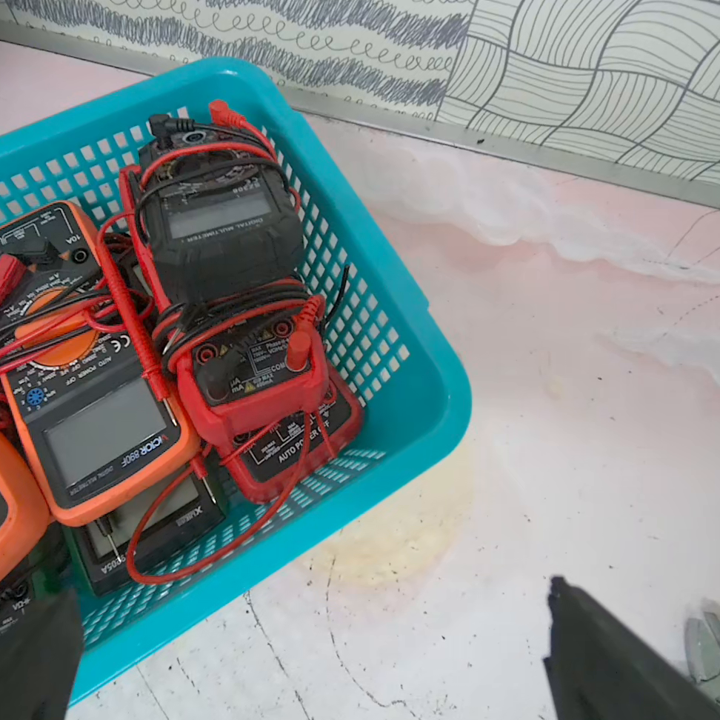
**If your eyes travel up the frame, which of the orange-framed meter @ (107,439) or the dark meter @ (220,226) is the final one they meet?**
the dark meter

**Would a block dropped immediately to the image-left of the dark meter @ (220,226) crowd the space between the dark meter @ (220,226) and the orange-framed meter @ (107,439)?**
yes

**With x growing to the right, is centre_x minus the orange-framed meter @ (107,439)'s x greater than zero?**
yes

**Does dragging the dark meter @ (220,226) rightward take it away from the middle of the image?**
no

